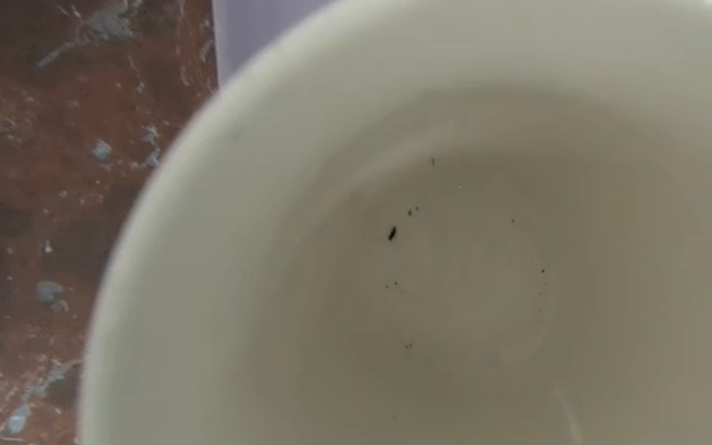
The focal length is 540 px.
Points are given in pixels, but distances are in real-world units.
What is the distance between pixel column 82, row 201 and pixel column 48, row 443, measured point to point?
6.4 centimeters
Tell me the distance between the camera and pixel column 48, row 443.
16.7 centimeters
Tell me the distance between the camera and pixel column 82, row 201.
16.2 centimeters
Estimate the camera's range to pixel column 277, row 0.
14.9 centimeters
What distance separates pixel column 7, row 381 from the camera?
16.7 centimeters
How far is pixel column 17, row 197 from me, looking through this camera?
16.4 centimeters
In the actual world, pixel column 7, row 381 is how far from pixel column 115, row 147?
6.6 centimeters
